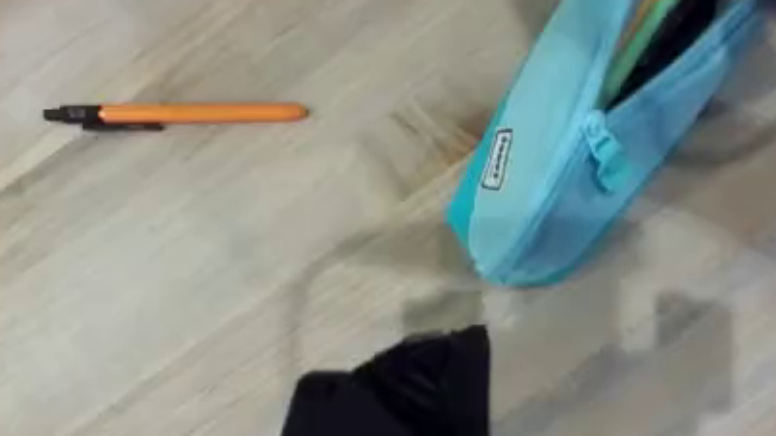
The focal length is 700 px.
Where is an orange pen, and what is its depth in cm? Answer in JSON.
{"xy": [191, 114], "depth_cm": 39.5}
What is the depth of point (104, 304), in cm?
40.2
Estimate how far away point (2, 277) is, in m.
0.401
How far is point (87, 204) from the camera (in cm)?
40.1
